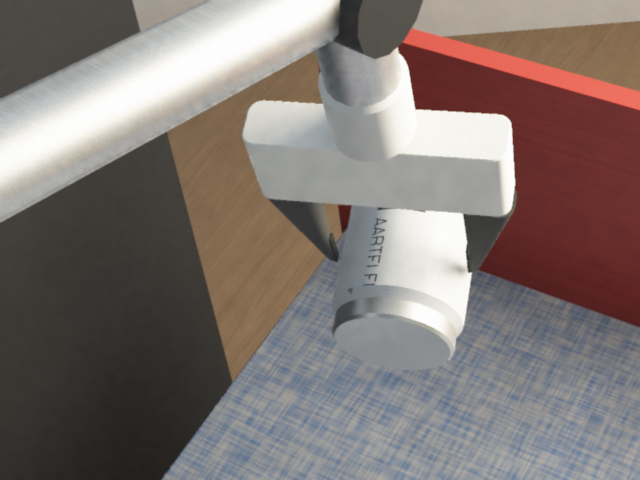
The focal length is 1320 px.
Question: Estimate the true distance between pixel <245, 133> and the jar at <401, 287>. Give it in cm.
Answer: 14.8 cm

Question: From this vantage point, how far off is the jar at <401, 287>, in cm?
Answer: 81.4 cm

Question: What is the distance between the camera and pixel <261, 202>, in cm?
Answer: 261.3 cm

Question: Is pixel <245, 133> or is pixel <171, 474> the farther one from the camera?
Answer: pixel <171, 474>

